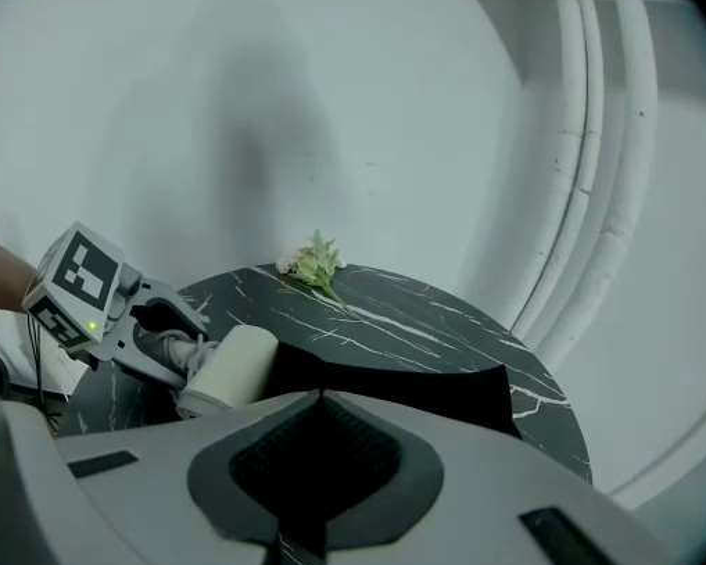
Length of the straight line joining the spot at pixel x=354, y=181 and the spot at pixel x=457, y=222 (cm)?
42.3 cm
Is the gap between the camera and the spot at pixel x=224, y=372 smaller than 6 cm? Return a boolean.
false
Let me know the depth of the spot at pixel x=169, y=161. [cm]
33.5 cm
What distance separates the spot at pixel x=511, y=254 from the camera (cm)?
73.6 cm
